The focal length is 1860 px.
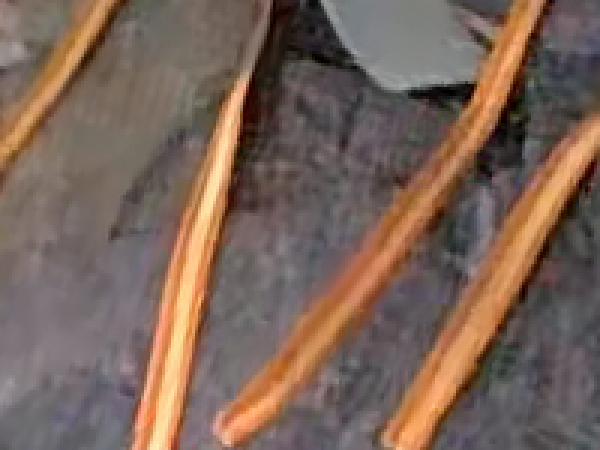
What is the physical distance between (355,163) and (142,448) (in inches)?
6.35

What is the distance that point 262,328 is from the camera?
2.393 ft

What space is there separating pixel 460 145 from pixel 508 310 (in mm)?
99

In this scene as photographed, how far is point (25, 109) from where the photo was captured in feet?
2.746

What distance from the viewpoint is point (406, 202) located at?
77.0 centimetres

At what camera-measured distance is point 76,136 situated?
824mm

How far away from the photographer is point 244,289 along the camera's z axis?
73.9 cm

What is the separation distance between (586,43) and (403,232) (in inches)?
5.73

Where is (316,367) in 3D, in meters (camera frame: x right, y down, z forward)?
(0.006, 0.055, 0.720)

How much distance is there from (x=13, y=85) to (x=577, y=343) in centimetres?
29.0

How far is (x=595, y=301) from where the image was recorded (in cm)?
73.7

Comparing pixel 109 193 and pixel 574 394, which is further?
pixel 109 193

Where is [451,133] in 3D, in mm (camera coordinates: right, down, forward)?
(66, -40, 802)

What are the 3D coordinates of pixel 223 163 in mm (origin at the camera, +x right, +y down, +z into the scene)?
(-32, -26, 788)

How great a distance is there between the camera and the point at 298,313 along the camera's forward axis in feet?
2.404

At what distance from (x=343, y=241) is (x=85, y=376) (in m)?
0.117

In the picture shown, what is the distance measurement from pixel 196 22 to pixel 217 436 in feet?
0.763

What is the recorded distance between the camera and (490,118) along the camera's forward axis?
0.808 meters

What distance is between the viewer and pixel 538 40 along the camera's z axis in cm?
84.1

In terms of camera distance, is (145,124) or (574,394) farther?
(145,124)
